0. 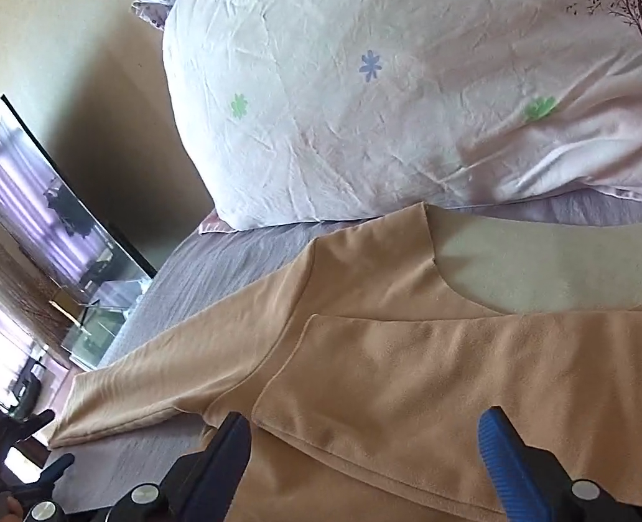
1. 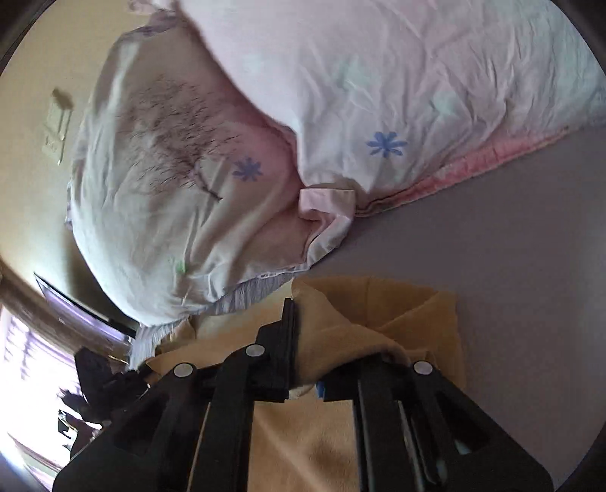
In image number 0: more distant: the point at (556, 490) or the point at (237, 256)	the point at (237, 256)
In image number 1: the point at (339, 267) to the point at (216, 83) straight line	193 mm
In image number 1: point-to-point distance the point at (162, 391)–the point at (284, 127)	192 mm
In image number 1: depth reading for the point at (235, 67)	120 mm
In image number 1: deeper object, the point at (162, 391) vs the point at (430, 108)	the point at (430, 108)
